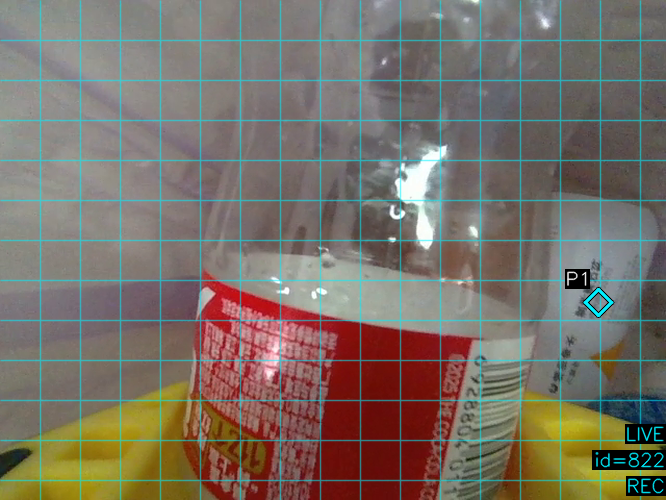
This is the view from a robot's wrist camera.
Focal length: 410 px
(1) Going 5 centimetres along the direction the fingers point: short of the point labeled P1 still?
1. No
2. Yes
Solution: 2
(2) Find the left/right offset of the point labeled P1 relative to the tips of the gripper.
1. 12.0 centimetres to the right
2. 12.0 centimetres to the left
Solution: 1
